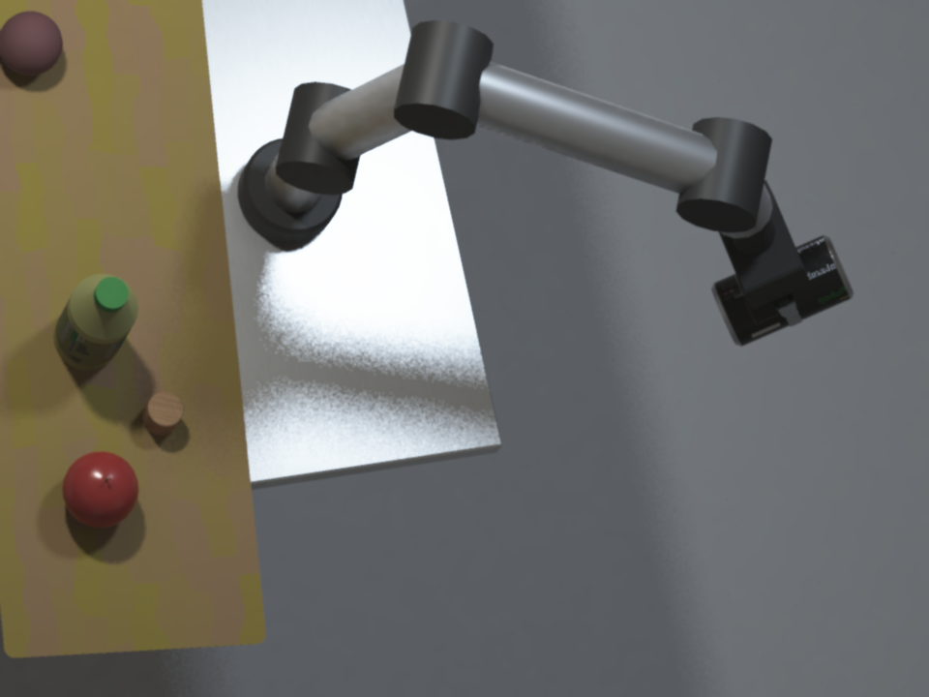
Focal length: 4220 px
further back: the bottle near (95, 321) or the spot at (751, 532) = spot at (751, 532)
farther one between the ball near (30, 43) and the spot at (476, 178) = spot at (476, 178)
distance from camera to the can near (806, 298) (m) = 3.97
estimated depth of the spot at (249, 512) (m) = 3.93
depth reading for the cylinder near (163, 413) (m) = 3.90
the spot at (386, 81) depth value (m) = 3.73
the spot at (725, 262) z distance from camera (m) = 5.02
